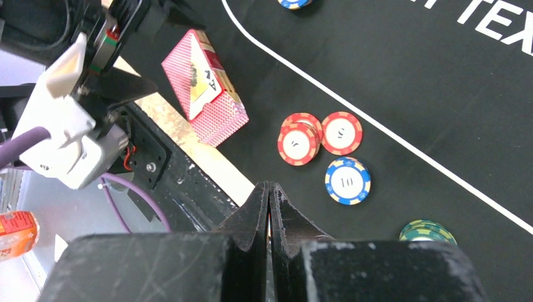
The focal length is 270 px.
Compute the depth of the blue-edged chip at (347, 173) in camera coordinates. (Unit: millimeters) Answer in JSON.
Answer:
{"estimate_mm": 240}
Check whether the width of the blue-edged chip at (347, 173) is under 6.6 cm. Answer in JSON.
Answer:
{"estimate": true}
